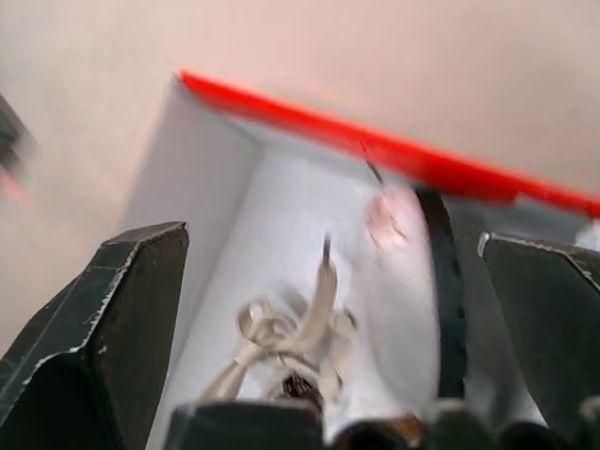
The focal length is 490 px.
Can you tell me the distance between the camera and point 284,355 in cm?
19.3

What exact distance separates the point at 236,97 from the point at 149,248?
9.7 centimetres

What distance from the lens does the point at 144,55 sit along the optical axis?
272mm

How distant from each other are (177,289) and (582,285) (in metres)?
0.071

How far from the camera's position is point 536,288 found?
0.278 ft

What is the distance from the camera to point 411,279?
0.149 metres

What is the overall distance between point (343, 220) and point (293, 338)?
0.196 feet

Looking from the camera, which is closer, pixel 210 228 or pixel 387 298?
pixel 387 298

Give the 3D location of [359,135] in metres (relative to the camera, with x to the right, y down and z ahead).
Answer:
(0.019, -0.028, 0.155)

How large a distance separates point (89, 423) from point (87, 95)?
0.847 ft

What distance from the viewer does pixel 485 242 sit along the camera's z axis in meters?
0.108

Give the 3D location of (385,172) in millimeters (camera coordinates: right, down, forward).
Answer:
(32, -20, 183)

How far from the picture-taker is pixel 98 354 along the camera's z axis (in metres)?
0.061

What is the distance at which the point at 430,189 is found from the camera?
17.5 cm

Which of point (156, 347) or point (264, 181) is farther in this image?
point (264, 181)

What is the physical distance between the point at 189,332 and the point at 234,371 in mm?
45

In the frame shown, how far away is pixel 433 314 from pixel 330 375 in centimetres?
5.8

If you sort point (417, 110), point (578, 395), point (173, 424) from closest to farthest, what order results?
1. point (173, 424)
2. point (578, 395)
3. point (417, 110)

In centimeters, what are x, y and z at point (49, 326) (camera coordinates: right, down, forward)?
(-3.2, 1.3, 6.2)

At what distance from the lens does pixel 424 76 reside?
0.220m

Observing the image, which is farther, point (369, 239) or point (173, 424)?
point (369, 239)

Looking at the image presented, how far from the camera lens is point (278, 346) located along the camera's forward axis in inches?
7.61

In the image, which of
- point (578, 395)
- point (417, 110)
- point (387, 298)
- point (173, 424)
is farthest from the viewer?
point (417, 110)
